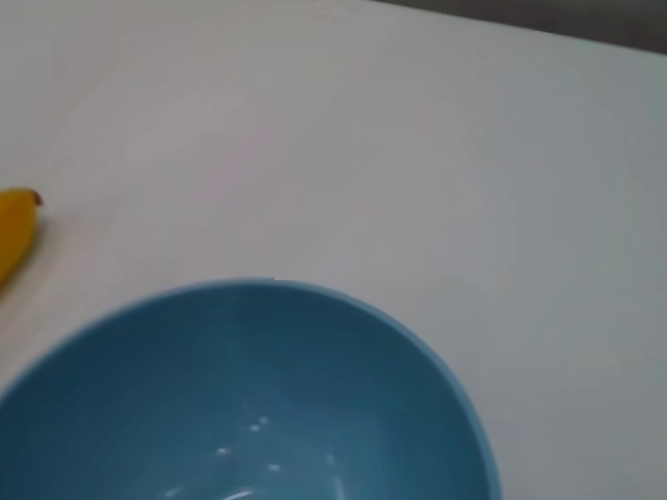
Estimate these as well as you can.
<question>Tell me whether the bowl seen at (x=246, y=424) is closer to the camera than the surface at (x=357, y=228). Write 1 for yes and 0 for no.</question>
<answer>1</answer>
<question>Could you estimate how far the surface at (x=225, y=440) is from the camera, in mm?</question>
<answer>approximately 260 millimeters</answer>
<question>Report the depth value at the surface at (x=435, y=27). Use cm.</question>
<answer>approximately 51.2 centimeters</answer>
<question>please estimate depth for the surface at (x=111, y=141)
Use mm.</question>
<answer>approximately 435 millimeters</answer>
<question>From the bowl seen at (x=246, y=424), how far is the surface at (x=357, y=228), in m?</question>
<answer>approximately 0.130 meters</answer>
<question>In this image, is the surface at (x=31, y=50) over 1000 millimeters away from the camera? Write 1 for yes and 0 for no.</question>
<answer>0</answer>
